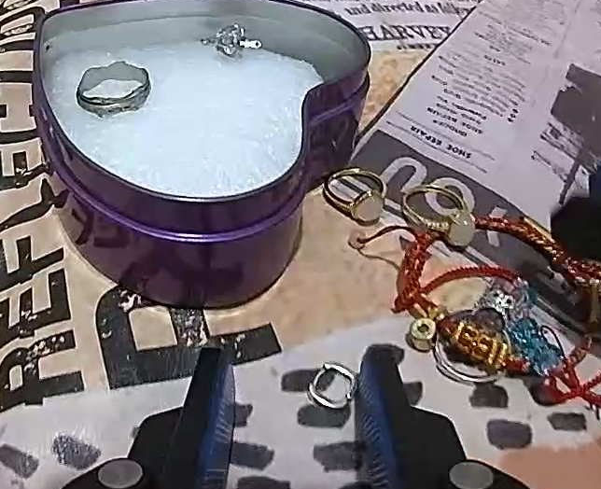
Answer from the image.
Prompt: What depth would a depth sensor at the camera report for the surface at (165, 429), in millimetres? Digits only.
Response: 93

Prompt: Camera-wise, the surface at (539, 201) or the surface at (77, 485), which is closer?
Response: surface at (77, 485)

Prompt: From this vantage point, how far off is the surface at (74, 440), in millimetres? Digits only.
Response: 110

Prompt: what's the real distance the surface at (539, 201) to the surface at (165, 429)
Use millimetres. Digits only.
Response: 141

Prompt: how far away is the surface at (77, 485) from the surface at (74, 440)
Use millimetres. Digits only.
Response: 39

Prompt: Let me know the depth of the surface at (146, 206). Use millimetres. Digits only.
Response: 115

